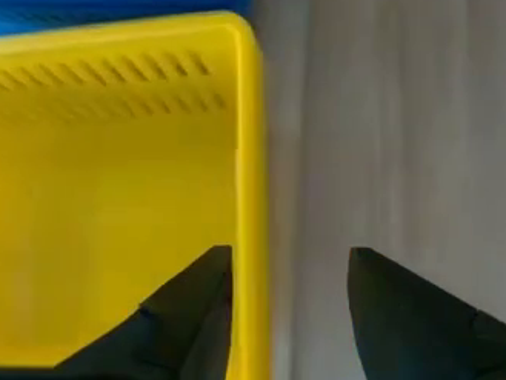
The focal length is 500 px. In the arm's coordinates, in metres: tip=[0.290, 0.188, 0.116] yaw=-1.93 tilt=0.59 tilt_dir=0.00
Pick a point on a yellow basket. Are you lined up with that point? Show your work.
Yellow basket: pixel (20, 171)
Spot straight below the gripper: (341, 278)
Offset right in the picture ≈ -0.151 m
Offset up in the picture ≈ 0.051 m
Picture right, in the arm's axes = (cos(yaw), sin(yaw)) = (cos(-1.93), sin(-1.93)) = (-0.352, -0.936)
Picture up, in the arm's axes = (-sin(yaw), cos(yaw)) = (0.936, -0.352)
Move = offset right × picture right + offset up × picture up = -0.151 × (-0.352, -0.936) + 0.051 × (0.936, -0.352) = (0.101, 0.123) m
Target = tip + move = (0.290, 0.188) + (0.101, 0.123) = (0.391, 0.311) m
Length of the move = √(0.101² + 0.123²) = 0.159 m
Lined up (within 0.02 m)? 0.159 ≥ 0.02, so no
